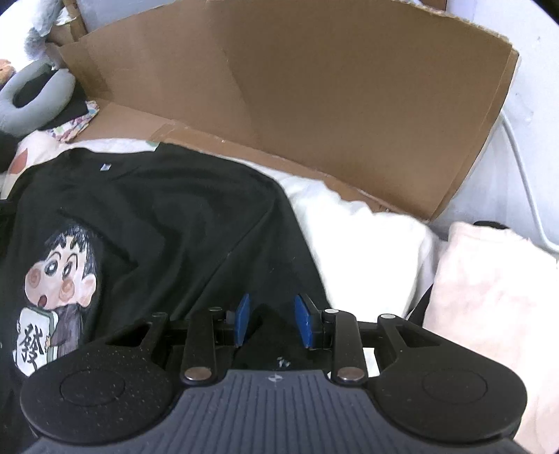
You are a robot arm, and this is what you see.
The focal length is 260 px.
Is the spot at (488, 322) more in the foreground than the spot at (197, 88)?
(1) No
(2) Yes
(2)
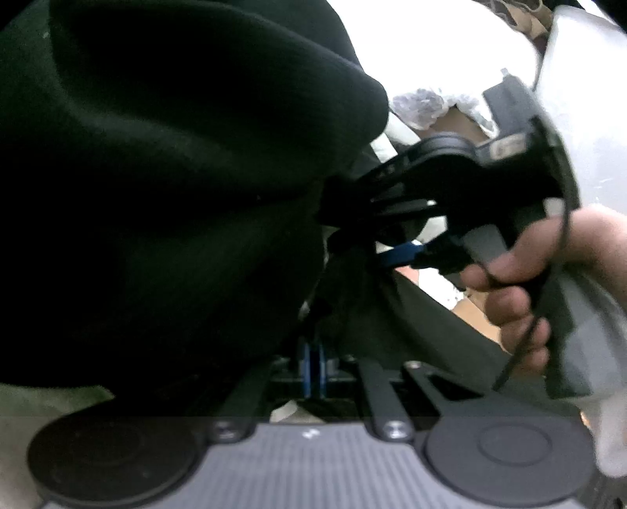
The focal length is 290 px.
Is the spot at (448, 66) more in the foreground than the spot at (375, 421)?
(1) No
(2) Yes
(1)
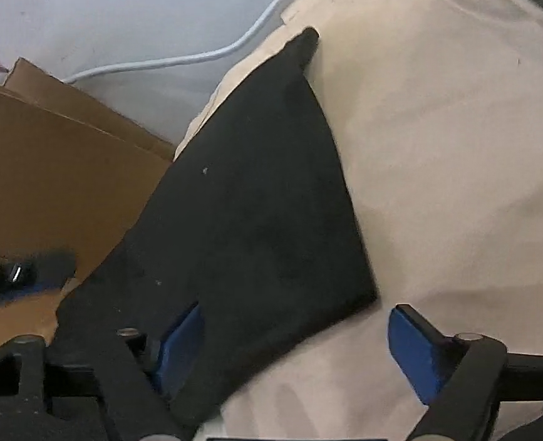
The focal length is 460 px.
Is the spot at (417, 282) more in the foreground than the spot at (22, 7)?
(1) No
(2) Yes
(2)
